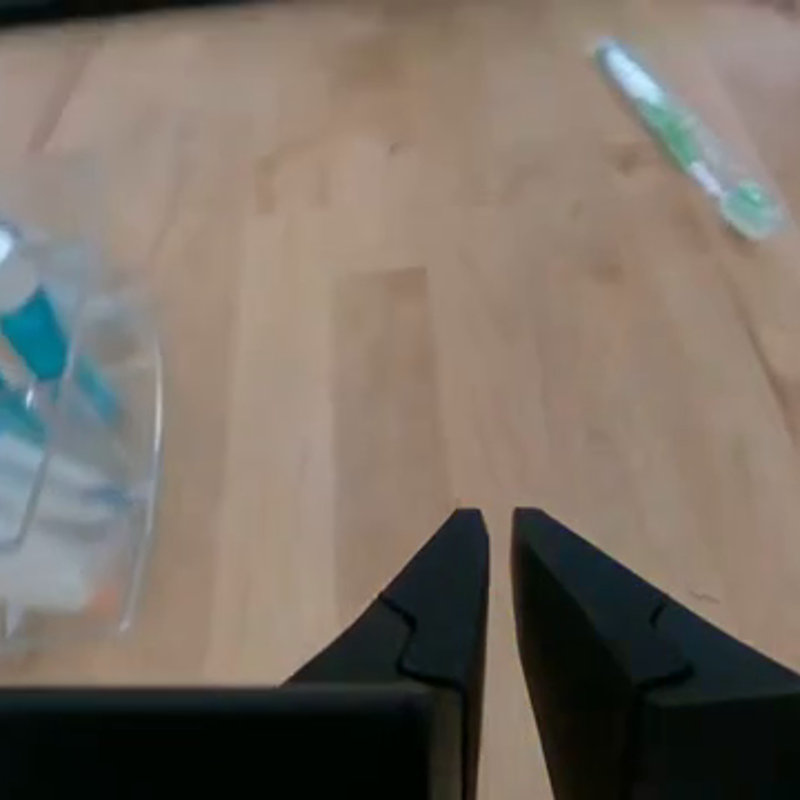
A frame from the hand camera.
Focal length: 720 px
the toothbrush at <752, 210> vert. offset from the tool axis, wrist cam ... 26mm up.
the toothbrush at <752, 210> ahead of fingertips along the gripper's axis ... 274mm.
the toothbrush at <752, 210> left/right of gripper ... Right.
